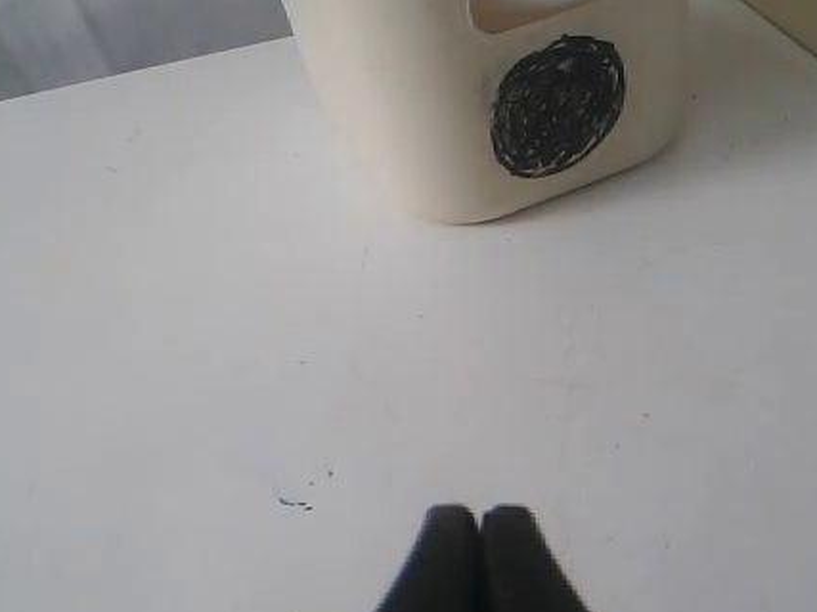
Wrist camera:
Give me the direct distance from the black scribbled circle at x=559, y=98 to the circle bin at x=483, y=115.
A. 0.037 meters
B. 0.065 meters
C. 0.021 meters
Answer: A
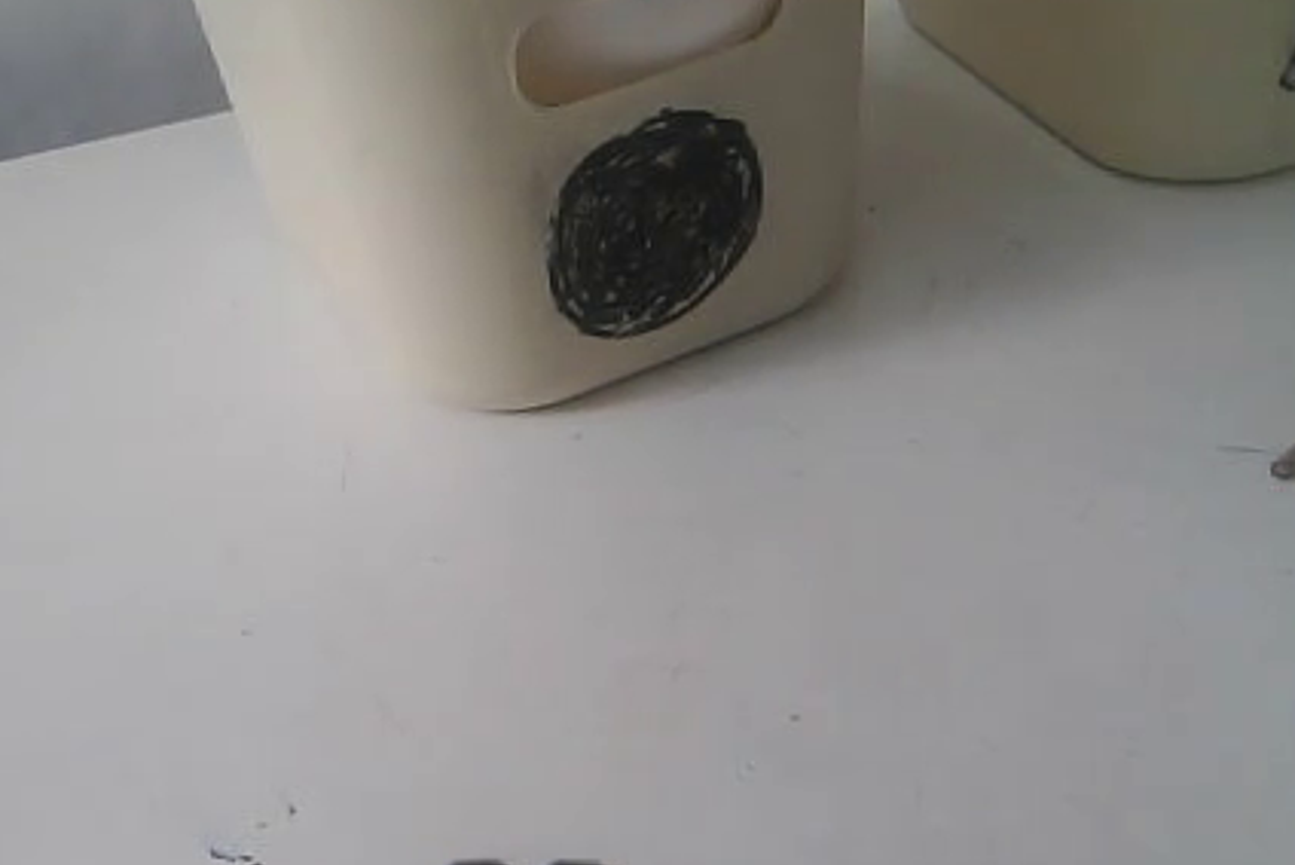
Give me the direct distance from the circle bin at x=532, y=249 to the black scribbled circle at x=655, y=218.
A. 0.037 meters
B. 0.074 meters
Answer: A
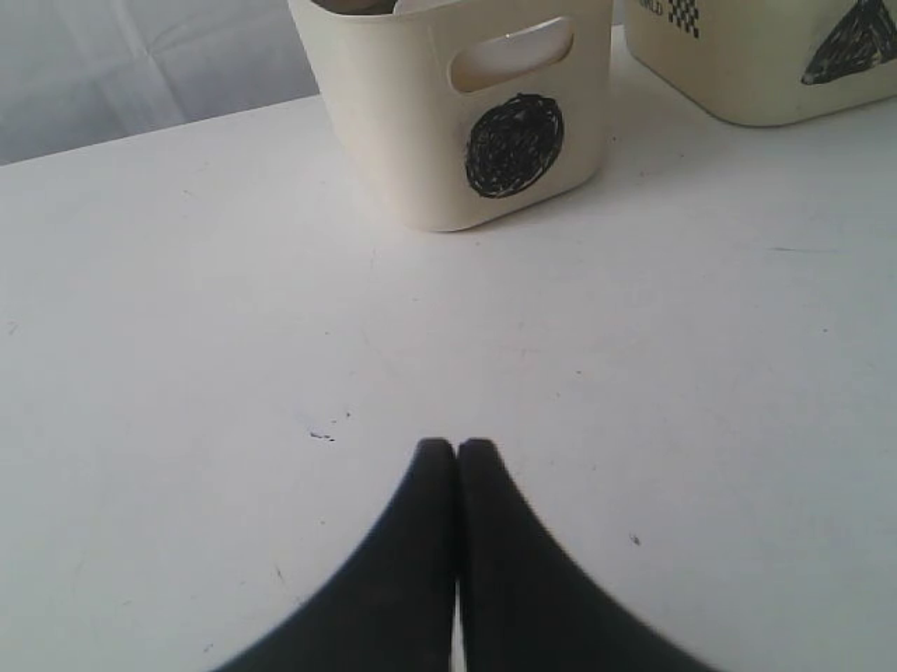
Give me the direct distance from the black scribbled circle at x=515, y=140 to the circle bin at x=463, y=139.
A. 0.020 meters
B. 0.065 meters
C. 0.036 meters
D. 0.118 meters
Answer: C
